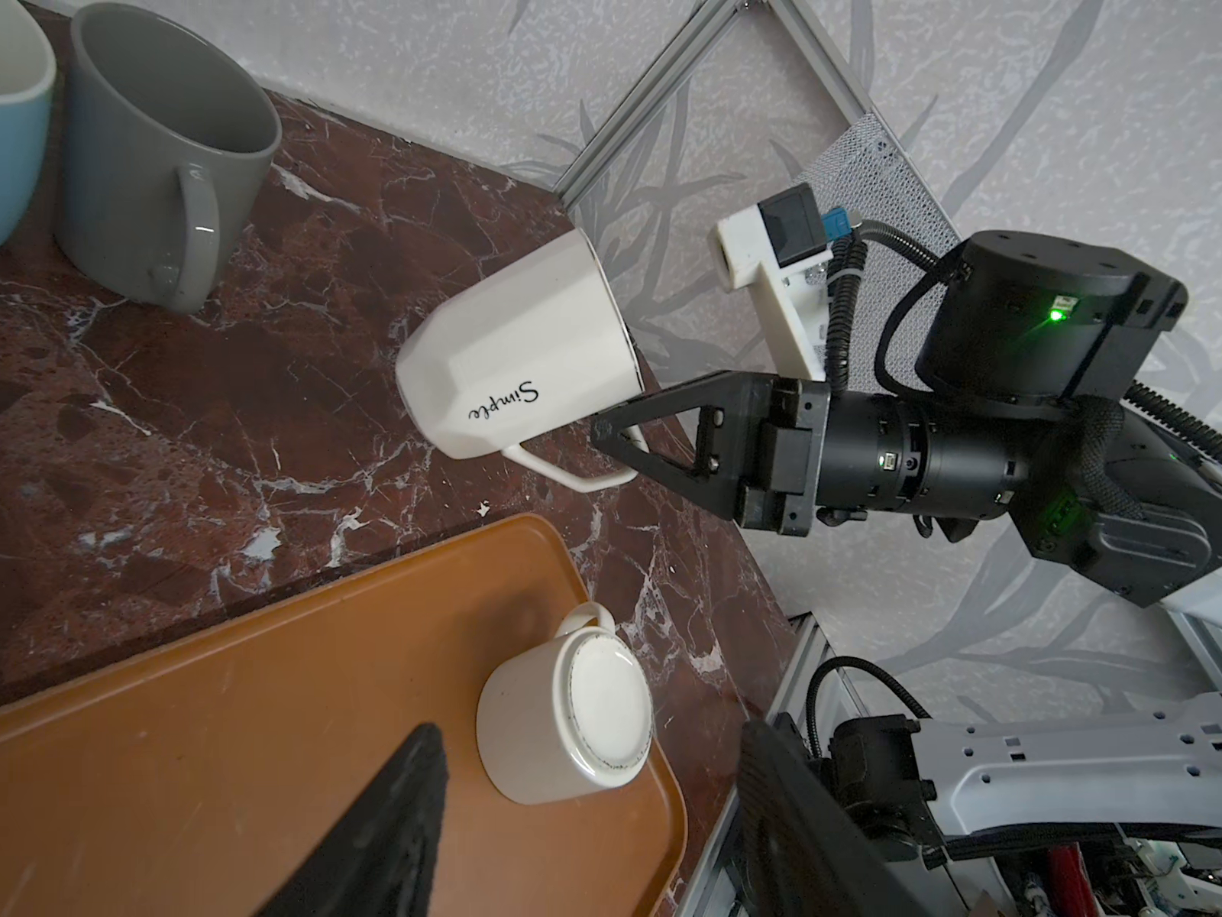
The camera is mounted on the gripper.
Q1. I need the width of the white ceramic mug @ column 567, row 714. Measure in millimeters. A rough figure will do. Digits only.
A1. 109

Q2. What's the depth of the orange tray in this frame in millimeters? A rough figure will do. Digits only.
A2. 213

